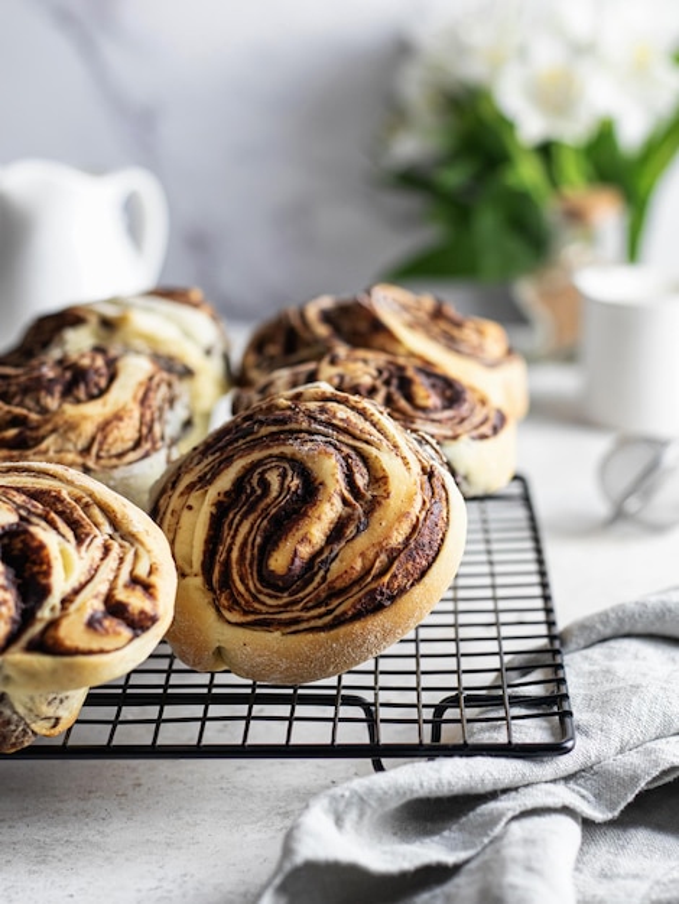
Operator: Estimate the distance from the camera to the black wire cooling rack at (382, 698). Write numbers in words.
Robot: twenty-eight inches
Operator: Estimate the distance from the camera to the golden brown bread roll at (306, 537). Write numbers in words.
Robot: twenty-six inches
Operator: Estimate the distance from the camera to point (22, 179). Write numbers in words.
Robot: thirty-seven inches
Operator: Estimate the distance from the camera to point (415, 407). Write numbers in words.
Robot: thirty inches
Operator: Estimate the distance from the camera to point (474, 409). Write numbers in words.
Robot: thirty inches
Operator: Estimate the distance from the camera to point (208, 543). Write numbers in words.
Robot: twenty-six inches
